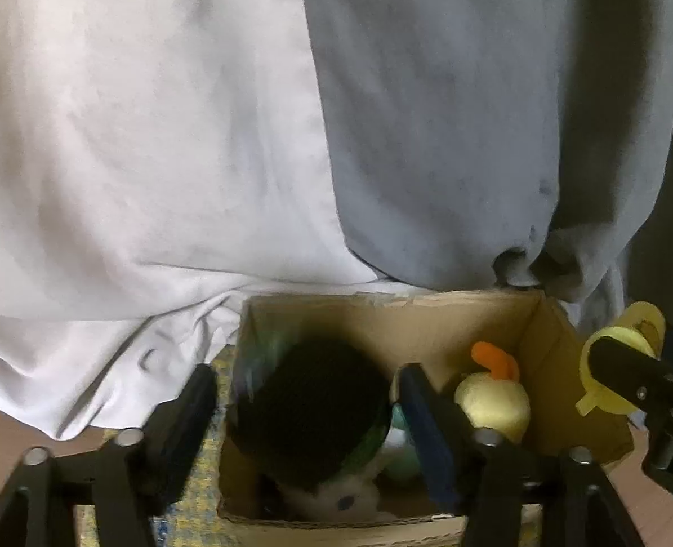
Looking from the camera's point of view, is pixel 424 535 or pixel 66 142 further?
pixel 66 142

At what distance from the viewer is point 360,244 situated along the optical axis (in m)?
0.361

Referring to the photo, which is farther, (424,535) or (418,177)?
(418,177)

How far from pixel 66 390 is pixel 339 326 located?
0.851 feet

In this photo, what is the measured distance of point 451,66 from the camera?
0.656 feet

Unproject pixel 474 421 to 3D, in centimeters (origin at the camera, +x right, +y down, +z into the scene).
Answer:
(10.7, 11.1, 23.3)

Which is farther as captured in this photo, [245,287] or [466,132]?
[245,287]

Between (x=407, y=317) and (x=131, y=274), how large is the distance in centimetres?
23.7

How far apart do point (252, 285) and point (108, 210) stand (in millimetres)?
163

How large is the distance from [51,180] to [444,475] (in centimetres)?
28.6

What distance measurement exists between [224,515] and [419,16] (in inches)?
11.87

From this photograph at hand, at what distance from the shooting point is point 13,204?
150 millimetres

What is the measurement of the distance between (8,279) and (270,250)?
0.697 ft

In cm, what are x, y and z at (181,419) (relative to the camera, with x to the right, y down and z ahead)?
(-3.7, 3.6, 7.3)

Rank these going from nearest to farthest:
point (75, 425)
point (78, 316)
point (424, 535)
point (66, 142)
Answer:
point (424, 535), point (66, 142), point (78, 316), point (75, 425)

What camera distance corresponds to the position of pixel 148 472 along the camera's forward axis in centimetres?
5.7

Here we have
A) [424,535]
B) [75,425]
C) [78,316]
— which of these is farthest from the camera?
[75,425]

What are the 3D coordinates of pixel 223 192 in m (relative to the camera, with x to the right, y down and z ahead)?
(-0.077, -0.056, 0.226)

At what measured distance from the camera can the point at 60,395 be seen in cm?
23.0

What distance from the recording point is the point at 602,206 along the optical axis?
243mm

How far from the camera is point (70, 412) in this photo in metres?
0.244

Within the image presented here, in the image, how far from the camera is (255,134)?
239 mm

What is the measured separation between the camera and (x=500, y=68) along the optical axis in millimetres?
188
